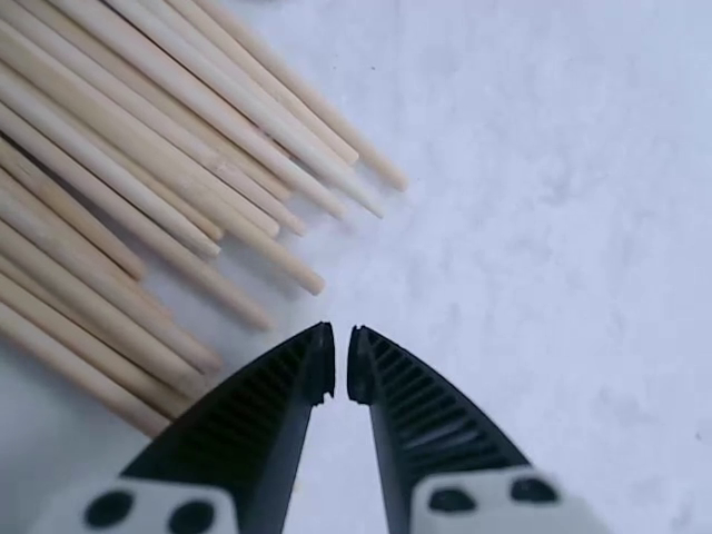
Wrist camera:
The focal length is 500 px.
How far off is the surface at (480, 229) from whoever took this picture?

0.17 m.

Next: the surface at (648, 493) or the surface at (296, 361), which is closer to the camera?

The surface at (296, 361).

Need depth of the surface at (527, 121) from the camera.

0.18 m.

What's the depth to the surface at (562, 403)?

0.18 m.

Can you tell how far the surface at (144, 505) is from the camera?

0.07 m.

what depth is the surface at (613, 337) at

0.19 m.

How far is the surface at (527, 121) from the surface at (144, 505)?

0.17 m.

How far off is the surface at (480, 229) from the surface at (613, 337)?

0.07 m.

